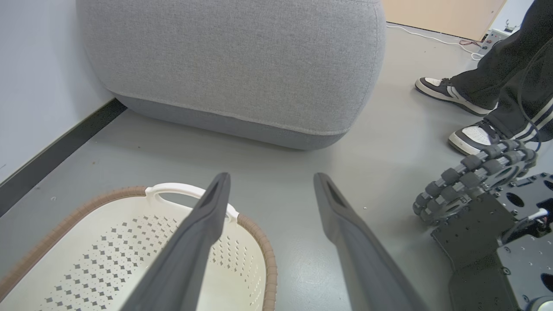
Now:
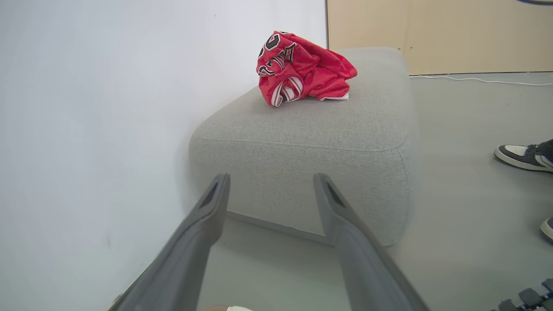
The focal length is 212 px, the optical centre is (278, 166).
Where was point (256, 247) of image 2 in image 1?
[181, 149]
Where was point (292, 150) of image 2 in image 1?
out of view
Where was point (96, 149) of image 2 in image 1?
out of view
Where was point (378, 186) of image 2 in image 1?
[345, 48]
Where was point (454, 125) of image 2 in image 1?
[383, 60]
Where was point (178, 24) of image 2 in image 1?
out of view
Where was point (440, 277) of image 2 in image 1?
[372, 172]
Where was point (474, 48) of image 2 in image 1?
out of view
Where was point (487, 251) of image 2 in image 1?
[408, 153]
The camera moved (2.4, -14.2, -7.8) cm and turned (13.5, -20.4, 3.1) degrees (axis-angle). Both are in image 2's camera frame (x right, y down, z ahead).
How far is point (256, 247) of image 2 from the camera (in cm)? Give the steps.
In image 1: (181, 149)
Lens distortion: small
Without the rotation = (181, 149) rotated by (-13.5, 20.4, -3.1) degrees = (263, 202)
Parallax in y = 202 - 247 = -45 px
Pixels from centre = 202 - 166 = 36 px
Depth = (focal length · move down - pixels from centre · move ahead) / parallax = (212 · (-14.2) - 36 · (-7.8)) / (-45) = (-3010.4 - (-280.8)) / (-45) = -2729.6 / (-45) = 60.7 cm
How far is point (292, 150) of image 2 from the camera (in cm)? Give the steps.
In image 1: out of view, so can't triangulate
Depth by eye ≈ 40.7 cm
